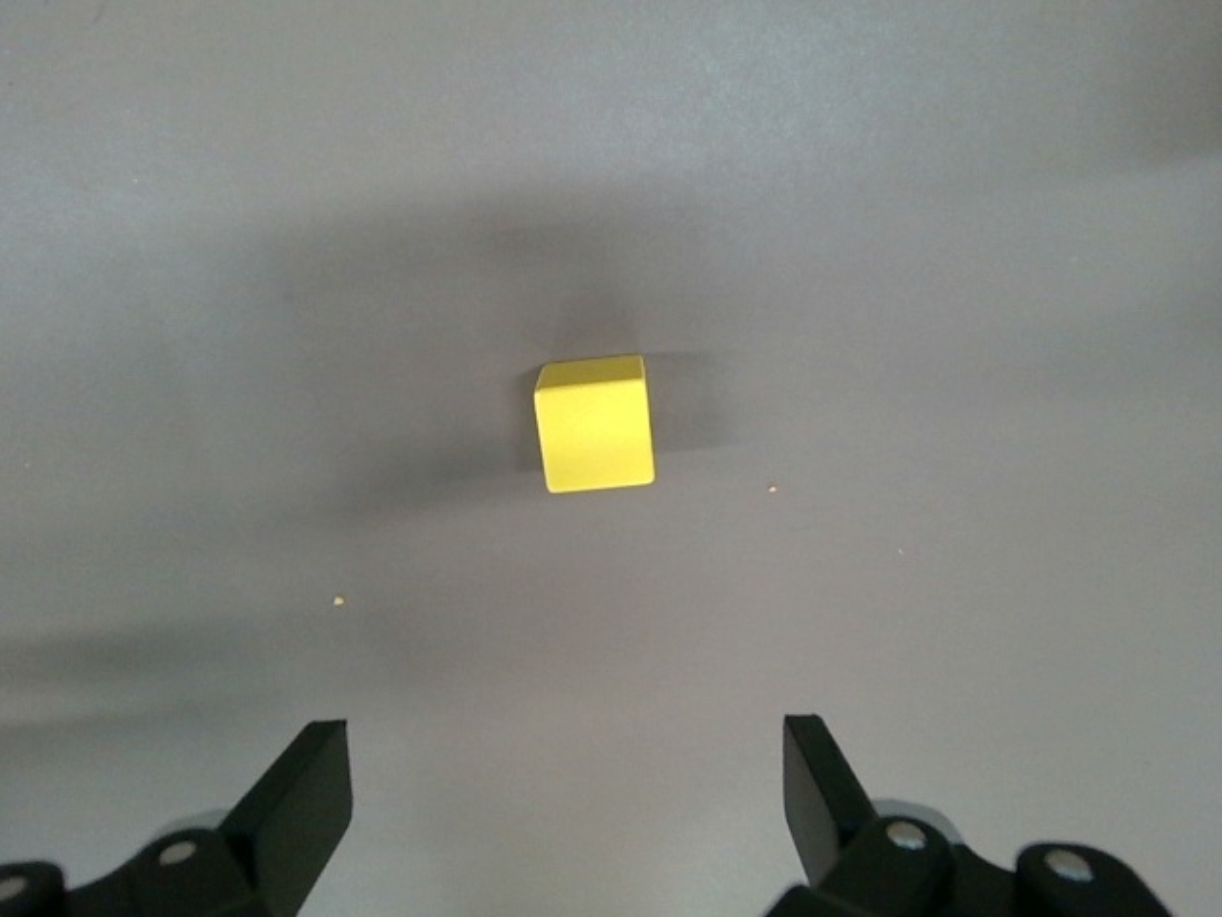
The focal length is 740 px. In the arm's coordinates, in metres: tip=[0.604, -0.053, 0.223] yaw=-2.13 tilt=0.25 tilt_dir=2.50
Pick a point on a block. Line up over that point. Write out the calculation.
Block: pixel (594, 426)
Spot straight below the gripper: (594, 453)
Gap right in the picture ~ 0.001 m
Gap up in the picture ~ 0.012 m
Picture right, in the arm's axes = (cos(yaw), sin(yaw)) = (cos(-2.13), sin(-2.13)) = (-0.531, -0.848)
Picture up, in the arm's axes = (-sin(yaw), cos(yaw)) = (0.848, -0.531)
Move = gap right * picture right + gap up * picture up = 0.001 * (-0.531, -0.848) + 0.012 * (0.848, -0.531) = (0.010, -0.007) m
Goal = tip + move = (0.604, -0.053) + (0.010, -0.007) = (0.614, -0.060) m
Distance to move = sqrt(0.010**2 + (-0.007)**2) = 0.012 m
Lined up to begin with (within 0.02 m)? 0.012 < 0.02, so yes
